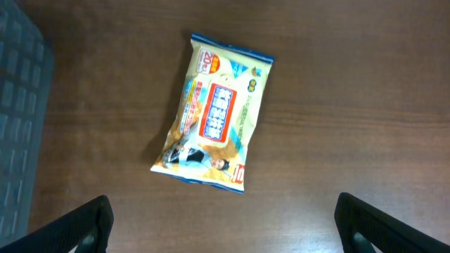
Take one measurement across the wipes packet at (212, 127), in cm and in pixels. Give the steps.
Physical size: about 21.8 cm
Opposite edges: (196, 183), (237, 48)
Size in pixels = sqrt((237 - 196)^2 + (183 - 48)^2) = 141 px
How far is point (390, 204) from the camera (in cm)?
38.9
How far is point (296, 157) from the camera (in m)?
0.38
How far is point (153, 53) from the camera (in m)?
0.37
